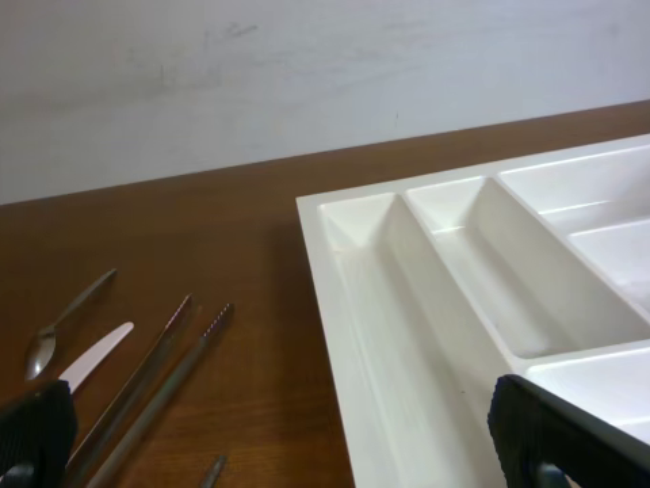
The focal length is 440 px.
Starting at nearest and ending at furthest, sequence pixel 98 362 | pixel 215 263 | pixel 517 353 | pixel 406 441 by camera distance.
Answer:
pixel 406 441
pixel 517 353
pixel 98 362
pixel 215 263

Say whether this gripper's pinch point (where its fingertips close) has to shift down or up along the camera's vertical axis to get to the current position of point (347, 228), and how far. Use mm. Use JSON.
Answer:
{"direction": "up", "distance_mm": 48}

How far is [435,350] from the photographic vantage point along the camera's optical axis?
31.6 cm

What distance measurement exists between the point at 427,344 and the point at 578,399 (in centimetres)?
9.7

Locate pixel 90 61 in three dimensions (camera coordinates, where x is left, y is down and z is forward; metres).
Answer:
(0.293, -0.228, 0.523)

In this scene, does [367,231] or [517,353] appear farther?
[367,231]

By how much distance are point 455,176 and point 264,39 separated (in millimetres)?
298

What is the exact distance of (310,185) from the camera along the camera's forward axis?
540 mm

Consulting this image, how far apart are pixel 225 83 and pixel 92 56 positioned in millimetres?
166

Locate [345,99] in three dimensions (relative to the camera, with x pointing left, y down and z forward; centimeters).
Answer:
(-2.7, -19.0, 58.4)

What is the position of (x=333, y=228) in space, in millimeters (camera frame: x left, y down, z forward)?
(-7, -14, 402)

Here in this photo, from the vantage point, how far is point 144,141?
58.0cm

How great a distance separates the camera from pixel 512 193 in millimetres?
378

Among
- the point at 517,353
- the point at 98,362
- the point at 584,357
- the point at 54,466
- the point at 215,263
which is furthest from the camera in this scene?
the point at 215,263

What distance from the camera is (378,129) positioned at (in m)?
0.611

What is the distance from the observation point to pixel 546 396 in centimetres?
8.3

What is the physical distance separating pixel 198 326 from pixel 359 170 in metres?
0.295

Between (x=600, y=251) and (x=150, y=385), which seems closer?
(x=150, y=385)

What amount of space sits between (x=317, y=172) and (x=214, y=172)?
0.150m

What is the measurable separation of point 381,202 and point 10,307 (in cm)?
37.1

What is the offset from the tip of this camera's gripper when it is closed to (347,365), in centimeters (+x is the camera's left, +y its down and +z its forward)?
(-2.1, 3.4, 15.3)

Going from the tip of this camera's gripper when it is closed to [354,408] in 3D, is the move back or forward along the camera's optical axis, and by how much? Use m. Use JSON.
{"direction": "forward", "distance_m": 0.128}

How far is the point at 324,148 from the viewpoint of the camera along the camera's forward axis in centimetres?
61.6

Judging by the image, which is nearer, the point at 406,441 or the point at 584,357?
the point at 584,357

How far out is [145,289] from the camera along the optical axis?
404mm

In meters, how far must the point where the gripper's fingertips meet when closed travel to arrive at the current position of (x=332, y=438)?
0.190

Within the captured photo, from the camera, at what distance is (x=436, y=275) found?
34.2 cm
